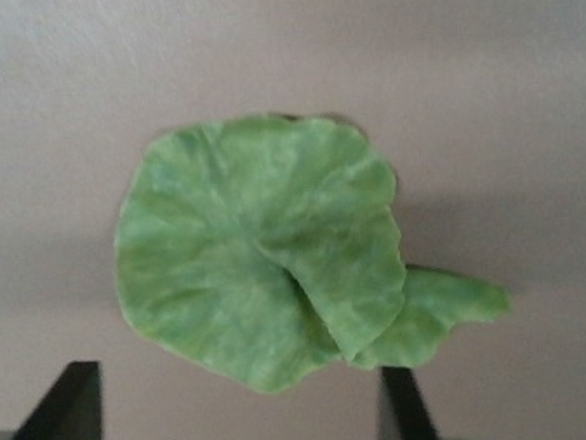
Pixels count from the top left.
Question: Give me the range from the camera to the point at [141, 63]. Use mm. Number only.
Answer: 244

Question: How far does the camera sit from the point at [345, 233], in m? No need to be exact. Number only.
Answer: 0.25

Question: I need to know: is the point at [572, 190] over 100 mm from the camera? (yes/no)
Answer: yes

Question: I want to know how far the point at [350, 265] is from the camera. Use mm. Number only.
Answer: 252

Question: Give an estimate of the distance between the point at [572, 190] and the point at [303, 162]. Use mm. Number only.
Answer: 102

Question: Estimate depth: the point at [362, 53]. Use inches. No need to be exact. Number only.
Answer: 9

